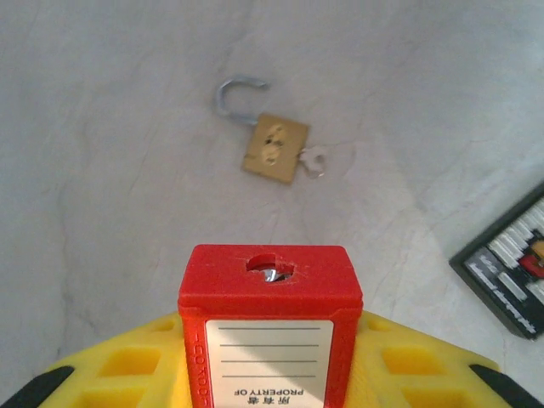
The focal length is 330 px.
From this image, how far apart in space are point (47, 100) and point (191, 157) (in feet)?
0.470

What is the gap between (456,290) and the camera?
239mm

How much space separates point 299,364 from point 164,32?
0.300 metres

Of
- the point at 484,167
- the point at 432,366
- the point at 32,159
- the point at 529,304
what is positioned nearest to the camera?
the point at 432,366

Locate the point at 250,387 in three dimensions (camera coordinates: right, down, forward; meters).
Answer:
(-0.004, 0.042, 0.076)

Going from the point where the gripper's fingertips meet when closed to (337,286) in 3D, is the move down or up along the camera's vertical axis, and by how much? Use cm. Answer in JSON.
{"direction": "up", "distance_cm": 1.8}

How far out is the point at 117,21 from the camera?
0.294m

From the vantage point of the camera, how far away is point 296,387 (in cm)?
7.5

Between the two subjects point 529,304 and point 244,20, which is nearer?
point 529,304

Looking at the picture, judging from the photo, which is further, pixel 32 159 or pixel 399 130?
pixel 32 159

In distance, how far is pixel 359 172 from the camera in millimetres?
257

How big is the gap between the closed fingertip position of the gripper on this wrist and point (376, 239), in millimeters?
175

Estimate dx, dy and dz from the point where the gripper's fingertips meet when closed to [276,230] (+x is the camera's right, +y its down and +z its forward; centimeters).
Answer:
(0.7, -1.6, 16.3)

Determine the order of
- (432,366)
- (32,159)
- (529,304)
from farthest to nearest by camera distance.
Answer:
(32,159) → (529,304) → (432,366)

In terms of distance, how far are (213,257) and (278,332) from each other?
0.023 meters

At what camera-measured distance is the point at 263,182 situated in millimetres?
262

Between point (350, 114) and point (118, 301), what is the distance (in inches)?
9.21

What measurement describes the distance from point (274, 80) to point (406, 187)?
0.443 ft

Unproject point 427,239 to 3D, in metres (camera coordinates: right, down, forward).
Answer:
(0.118, 0.025, 0.245)

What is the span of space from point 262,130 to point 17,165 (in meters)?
0.214

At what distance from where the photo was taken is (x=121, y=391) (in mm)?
58

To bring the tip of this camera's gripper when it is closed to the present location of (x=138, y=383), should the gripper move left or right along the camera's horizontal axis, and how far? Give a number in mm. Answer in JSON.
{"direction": "left", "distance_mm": 24}

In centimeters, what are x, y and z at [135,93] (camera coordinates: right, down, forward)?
(-11.2, -9.5, 28.2)

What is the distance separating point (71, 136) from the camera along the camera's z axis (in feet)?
0.925

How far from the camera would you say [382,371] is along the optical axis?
0.061 meters

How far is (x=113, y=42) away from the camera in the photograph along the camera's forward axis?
291mm

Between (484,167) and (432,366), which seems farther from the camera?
(484,167)
